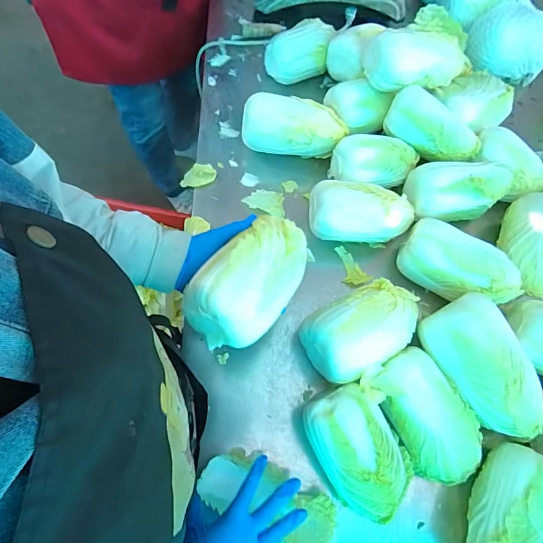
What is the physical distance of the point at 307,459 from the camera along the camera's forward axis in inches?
19.82

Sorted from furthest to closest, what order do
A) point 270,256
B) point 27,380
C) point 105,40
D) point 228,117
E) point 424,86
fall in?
point 105,40, point 228,117, point 424,86, point 270,256, point 27,380

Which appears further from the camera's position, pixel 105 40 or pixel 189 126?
pixel 189 126

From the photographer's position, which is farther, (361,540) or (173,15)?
(173,15)

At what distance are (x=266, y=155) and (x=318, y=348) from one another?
38.2 cm

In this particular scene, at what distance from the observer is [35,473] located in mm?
153

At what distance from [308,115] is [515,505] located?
604 millimetres

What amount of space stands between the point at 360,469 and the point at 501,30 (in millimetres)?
846

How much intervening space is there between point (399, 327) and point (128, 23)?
0.797m

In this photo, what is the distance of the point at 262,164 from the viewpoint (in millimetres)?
688

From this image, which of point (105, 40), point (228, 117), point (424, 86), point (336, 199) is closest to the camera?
point (336, 199)

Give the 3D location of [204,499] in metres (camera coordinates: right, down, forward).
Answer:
(-0.083, 0.280, 0.454)

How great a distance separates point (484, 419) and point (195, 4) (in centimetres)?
95.0

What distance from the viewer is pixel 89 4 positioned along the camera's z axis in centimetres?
71.6

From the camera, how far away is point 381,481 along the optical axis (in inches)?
16.55

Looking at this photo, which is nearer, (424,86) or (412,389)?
(412,389)

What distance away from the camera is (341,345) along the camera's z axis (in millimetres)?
468

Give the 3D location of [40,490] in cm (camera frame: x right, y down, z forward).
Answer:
(-9.6, 9.1, 15.4)

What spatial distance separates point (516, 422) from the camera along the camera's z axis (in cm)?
46.4

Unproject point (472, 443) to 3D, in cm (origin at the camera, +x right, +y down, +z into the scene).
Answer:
(25.8, 22.1, 47.5)

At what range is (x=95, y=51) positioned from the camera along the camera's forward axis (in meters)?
0.804

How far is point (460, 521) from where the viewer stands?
49.0 cm

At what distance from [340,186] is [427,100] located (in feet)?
0.740
